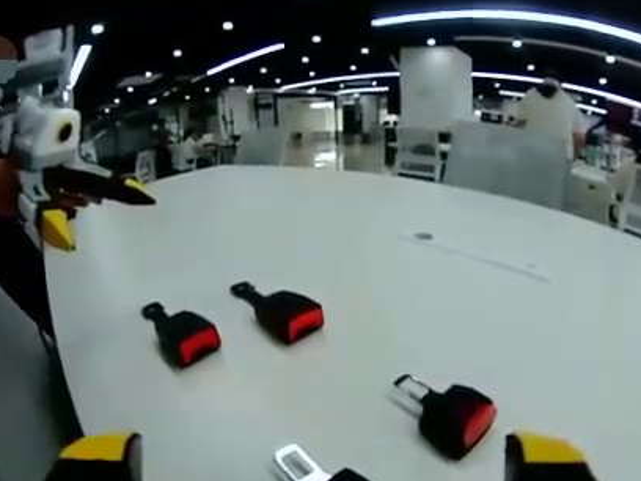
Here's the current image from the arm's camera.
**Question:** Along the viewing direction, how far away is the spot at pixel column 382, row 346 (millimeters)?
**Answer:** about 313 mm

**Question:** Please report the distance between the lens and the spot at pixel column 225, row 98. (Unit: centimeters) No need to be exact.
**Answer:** about 604 cm

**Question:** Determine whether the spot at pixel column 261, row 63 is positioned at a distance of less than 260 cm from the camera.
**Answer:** nope

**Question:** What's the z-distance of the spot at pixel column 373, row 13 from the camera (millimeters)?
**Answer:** about 4096 mm

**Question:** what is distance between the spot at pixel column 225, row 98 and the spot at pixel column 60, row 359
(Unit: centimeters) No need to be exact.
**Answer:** about 669 cm

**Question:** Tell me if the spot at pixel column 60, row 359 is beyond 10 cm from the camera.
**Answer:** yep

